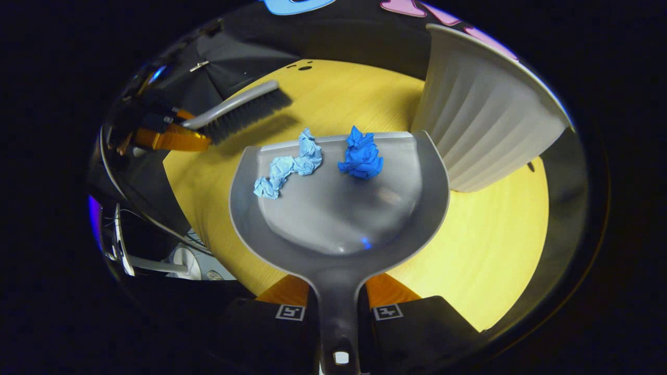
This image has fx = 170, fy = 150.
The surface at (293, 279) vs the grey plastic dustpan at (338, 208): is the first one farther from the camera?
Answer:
No
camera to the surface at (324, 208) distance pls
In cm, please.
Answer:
The depth is 14 centimeters.
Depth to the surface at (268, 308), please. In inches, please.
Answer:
Estimated at 2 inches.
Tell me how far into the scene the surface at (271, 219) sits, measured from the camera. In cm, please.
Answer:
The surface at (271, 219) sits about 14 centimeters away.
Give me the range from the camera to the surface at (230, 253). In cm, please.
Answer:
That's 22 centimeters.
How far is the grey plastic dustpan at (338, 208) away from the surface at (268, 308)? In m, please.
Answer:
Around 0.10 meters.
